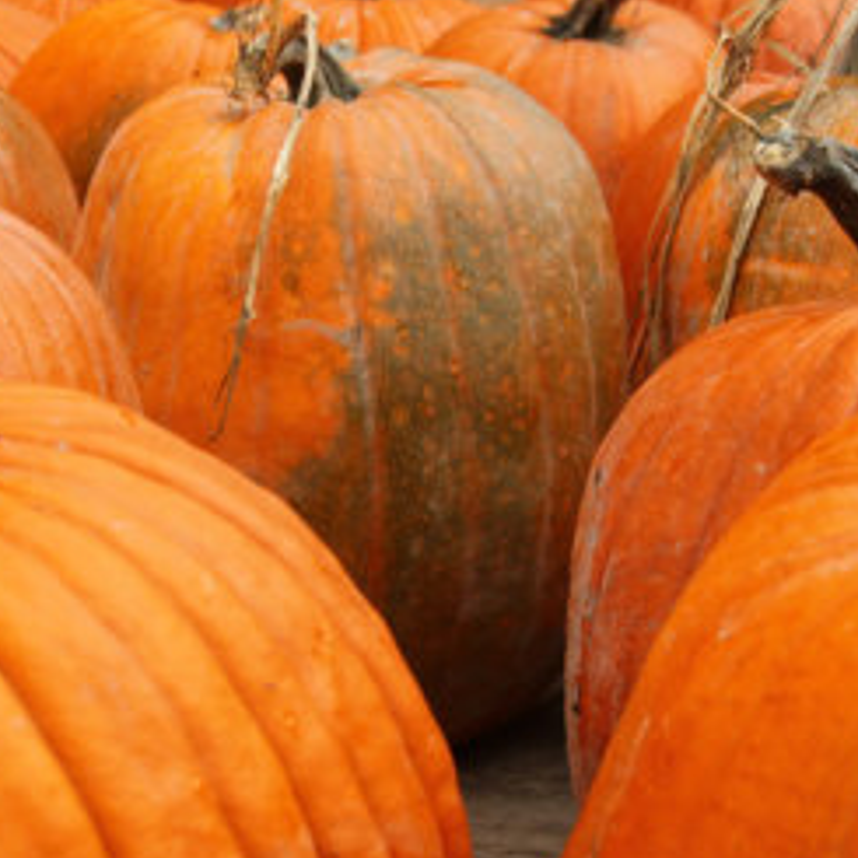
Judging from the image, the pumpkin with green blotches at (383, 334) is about 0.4 m long.
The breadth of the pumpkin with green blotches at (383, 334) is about 0.2 m.
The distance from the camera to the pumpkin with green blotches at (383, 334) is 1.6 m.
